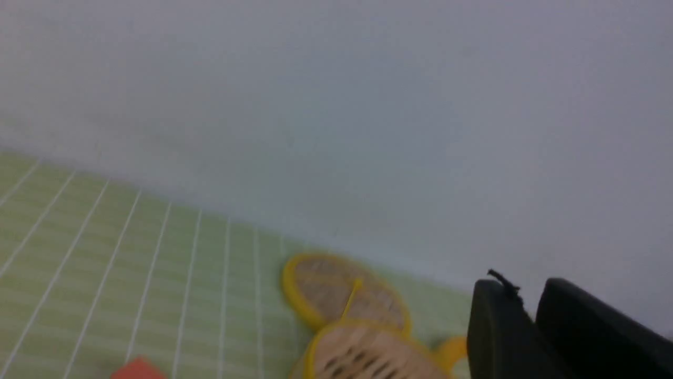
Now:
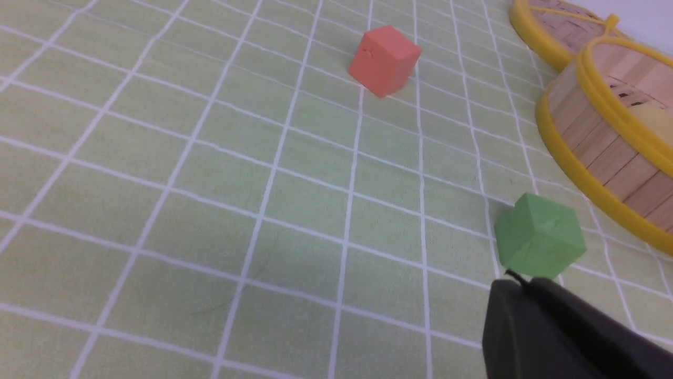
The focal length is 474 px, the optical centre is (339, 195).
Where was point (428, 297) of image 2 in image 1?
out of view
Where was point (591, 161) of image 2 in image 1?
out of view
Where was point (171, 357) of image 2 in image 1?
out of view
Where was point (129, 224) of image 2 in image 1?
out of view
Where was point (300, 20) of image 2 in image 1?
[63, 351]
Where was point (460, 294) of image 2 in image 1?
out of view
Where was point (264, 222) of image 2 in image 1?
out of view
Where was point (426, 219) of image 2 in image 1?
out of view
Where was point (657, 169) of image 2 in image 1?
out of view
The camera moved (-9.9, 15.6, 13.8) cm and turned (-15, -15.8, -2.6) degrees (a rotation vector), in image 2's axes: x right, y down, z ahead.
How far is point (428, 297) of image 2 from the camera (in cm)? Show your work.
In image 1: out of view, so can't triangulate
Depth ≈ 25.4 cm
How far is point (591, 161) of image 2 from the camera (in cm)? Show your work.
In image 1: out of view, so can't triangulate
Depth ≈ 37.4 cm
